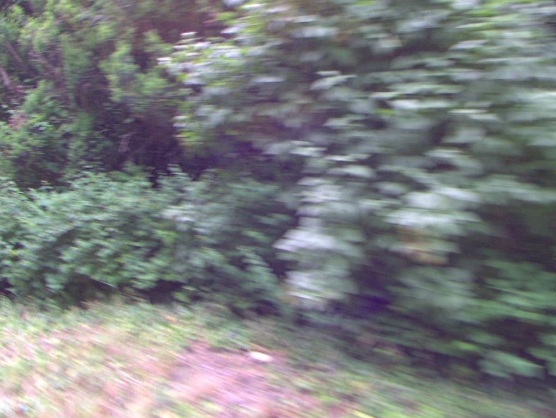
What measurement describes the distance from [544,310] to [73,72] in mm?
4119

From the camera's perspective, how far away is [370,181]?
2725 millimetres

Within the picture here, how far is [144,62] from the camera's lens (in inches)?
189

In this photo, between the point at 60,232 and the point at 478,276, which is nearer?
the point at 478,276

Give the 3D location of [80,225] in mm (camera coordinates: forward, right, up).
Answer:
(4278, -1545, -127)

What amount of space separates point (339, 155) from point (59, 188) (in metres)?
3.36

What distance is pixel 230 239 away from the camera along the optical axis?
378cm

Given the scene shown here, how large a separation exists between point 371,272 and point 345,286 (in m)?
0.86

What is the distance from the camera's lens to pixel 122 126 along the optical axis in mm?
5089

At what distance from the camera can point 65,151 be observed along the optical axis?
598 centimetres

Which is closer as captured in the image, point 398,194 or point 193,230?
point 398,194

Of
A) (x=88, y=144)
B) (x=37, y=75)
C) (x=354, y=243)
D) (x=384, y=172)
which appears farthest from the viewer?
(x=37, y=75)

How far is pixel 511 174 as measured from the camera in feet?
8.38

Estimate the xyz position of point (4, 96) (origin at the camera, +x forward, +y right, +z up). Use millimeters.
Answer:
(5811, -2879, 1133)

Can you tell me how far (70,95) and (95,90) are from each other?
0.24 metres

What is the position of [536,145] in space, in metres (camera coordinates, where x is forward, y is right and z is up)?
(2.45, 1.19, 0.28)

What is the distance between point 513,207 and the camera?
8.02 feet

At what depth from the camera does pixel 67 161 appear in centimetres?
548

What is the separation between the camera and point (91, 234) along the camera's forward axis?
14.1 feet

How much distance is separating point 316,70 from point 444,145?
2.58 ft

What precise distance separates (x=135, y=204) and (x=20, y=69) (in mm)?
2769

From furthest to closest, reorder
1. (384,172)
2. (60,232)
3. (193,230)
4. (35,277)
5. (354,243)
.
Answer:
(35,277), (60,232), (193,230), (384,172), (354,243)

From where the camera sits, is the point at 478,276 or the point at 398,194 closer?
the point at 398,194
